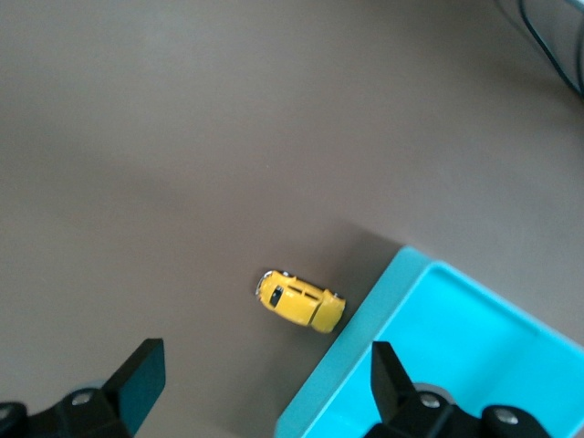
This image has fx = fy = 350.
Looking at this frame, how far are the fingertips from the turquoise bin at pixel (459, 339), in cm?
Answer:
~38.1 centimetres.
Looking at this frame, how far are the fingertips from the yellow beetle car, in cm?
Answer:
~24.9 centimetres.
